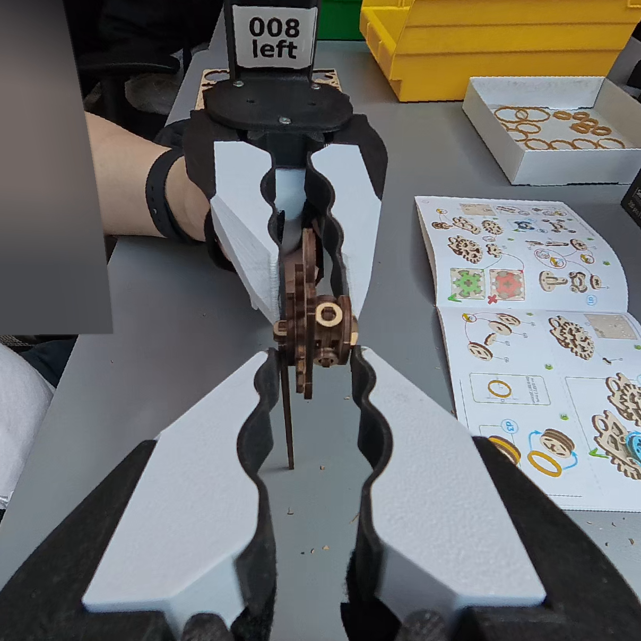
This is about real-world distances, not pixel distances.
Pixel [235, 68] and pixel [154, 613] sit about 25.4cm from each other.
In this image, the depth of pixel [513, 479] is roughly 7.9cm.
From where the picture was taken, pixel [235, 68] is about 24.6cm away.
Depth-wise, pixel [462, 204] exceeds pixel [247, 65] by 17.4cm.
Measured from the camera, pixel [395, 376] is 11.5cm away.
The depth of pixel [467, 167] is 47.6cm.
